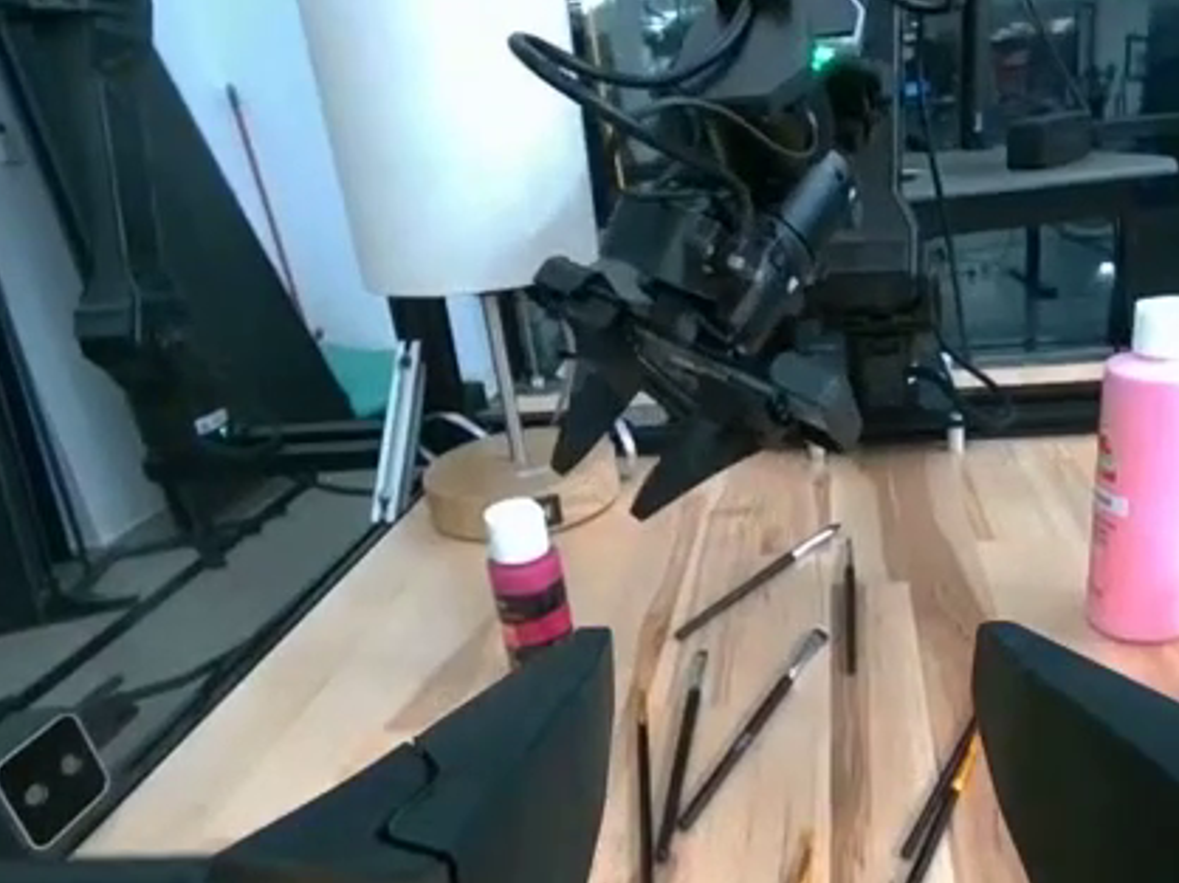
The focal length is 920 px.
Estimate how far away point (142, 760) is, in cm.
42.5
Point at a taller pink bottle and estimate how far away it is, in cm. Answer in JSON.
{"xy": [1155, 483], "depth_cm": 41.2}
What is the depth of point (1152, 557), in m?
0.427
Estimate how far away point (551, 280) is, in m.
0.463
